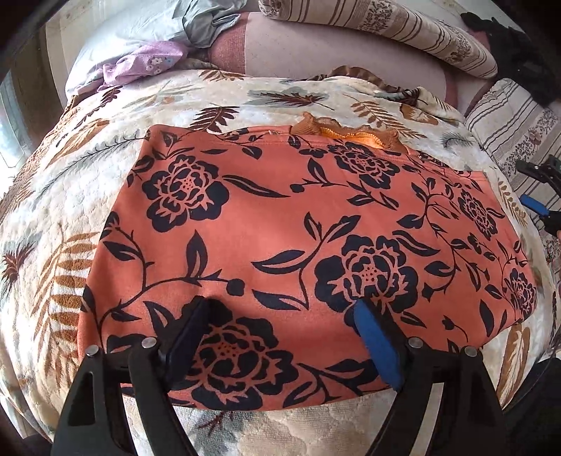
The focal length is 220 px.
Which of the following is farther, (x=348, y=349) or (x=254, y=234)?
(x=254, y=234)

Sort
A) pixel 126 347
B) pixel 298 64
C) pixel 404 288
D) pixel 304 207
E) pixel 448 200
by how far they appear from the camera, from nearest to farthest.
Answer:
pixel 126 347 → pixel 404 288 → pixel 304 207 → pixel 448 200 → pixel 298 64

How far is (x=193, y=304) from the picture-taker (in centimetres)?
9.6

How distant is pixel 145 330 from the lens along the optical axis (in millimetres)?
97

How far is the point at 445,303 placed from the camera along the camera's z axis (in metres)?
0.112

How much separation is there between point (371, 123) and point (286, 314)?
0.339 meters

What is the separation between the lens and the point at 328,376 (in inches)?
3.65

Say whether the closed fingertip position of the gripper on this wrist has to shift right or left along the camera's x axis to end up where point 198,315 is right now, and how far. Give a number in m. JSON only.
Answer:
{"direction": "left", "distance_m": 0.038}

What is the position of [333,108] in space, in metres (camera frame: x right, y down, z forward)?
(0.095, -0.233, 0.318)

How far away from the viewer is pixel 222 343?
0.329ft

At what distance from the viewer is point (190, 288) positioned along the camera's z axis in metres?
0.114

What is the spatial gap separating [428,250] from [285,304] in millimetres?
117

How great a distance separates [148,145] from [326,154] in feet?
0.596

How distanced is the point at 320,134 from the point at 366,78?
36.7 centimetres

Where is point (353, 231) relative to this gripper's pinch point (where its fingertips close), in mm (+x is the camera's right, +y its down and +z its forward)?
(51, -42, 13)

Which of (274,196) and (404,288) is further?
(274,196)

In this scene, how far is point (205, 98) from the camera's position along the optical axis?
1.036ft

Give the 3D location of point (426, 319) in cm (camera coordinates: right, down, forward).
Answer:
(9.3, 5.0, 10.7)

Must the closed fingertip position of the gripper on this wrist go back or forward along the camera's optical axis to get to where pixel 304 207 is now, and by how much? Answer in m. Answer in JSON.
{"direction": "forward", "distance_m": 0.021}

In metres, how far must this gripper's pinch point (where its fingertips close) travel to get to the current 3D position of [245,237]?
0.043

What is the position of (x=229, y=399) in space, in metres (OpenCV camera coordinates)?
(-0.025, 0.078, 0.084)

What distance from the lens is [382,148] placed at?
0.825 ft

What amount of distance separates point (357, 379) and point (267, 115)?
1.044 ft

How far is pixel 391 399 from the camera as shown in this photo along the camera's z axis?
101 mm

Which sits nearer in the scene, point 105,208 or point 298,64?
point 105,208

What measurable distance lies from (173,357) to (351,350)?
86 millimetres

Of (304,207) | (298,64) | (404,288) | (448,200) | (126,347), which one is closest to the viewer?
(126,347)
